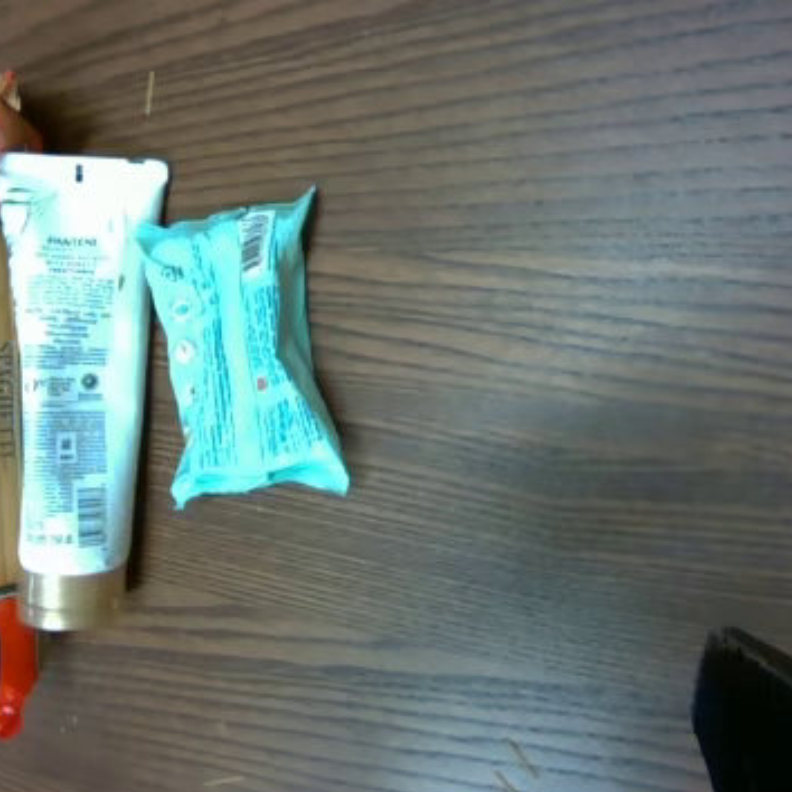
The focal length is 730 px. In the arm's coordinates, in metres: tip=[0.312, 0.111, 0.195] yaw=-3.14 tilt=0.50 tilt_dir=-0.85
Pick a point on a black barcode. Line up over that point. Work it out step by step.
Black barcode: pixel (90, 493)
Where the gripper would land: (519, 459)
Offset right in the picture ≈ -0.182 m
Offset up in the picture ≈ -0.021 m
Picture right, in the arm's axes = (cos(yaw), sin(yaw)) = (cos(-3.14), sin(-3.14)) = (-1.000, -0.002)
Picture up, in the arm's axes = (-sin(yaw), cos(yaw)) = (0.002, -1.000)
Move = offset right · picture right + offset up · picture up = -0.182 · (-1.000, -0.002) + (-0.021) · (0.002, -1.000) = (0.182, 0.021) m
Goal = tip + move = (0.312, 0.111) + (0.182, 0.021) = (0.494, 0.132) m
Distance to move = √(0.182² + 0.021²) = 0.183 m
Lined up already (within 0.02 m)? 0.183 ≥ 0.02, so no
